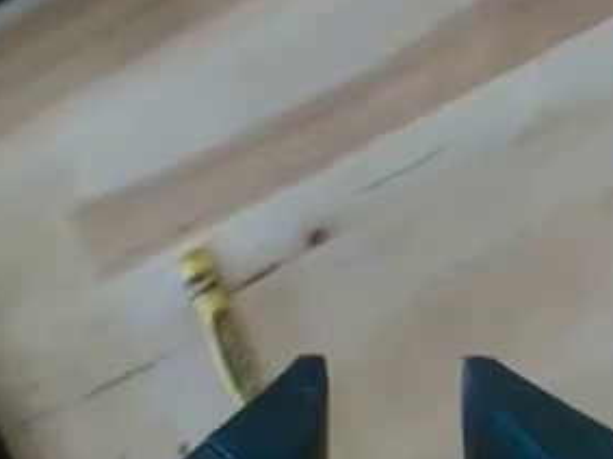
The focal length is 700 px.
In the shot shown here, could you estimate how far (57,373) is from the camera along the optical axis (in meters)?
0.217

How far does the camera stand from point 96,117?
221 millimetres

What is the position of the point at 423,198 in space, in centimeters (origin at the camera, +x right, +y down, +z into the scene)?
(3.5, -0.9, 20.6)

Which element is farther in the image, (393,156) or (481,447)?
(393,156)

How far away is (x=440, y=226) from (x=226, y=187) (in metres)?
0.065

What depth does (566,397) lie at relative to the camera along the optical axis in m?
0.196

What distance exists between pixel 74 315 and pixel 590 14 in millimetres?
178

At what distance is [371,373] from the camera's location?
8.04 inches

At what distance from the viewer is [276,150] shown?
21.3 cm

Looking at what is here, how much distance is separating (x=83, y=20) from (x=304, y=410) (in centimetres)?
17.9

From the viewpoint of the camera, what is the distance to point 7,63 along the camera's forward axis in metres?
0.226

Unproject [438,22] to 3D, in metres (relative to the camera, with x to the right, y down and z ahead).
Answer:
(0.039, -0.061, 0.209)

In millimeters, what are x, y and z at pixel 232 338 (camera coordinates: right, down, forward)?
(-22, 33, 210)

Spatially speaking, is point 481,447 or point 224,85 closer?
point 481,447

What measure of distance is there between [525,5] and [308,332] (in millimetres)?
115

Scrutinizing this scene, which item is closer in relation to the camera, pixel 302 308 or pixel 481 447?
pixel 481 447

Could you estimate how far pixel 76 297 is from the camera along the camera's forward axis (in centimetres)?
21.8

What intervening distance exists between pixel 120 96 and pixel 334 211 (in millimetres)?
75

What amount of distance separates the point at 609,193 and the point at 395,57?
7.4 centimetres

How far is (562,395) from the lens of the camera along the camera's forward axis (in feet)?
0.645

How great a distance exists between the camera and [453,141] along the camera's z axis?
206mm
